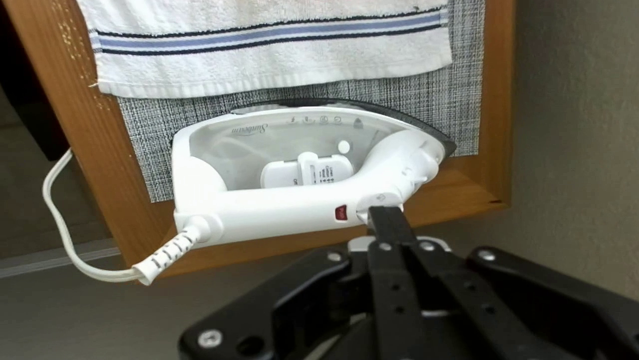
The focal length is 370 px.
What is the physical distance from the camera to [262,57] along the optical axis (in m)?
0.31

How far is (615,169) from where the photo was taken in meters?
0.35

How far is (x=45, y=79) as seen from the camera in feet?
1.03

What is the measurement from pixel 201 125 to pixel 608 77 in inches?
14.33

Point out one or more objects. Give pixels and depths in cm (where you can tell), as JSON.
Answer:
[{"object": "white button", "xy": [380, 198]}, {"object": "red light", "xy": [340, 212], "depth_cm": 23.7}]

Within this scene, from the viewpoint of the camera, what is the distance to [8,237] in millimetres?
1071

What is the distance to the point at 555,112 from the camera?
39.9 cm

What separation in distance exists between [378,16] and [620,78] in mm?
221

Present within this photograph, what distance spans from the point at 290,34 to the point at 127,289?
78.0 centimetres

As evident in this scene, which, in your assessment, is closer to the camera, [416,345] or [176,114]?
[416,345]

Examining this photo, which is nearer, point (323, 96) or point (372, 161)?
point (372, 161)

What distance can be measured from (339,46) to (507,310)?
0.27 meters

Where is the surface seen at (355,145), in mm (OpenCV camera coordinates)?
(27, -31, 303)

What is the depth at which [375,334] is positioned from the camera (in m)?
0.08

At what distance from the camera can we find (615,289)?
381 millimetres

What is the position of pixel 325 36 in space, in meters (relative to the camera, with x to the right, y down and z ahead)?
(0.003, -0.124, 0.311)

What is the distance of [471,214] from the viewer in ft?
1.28

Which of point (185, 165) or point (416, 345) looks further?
point (185, 165)
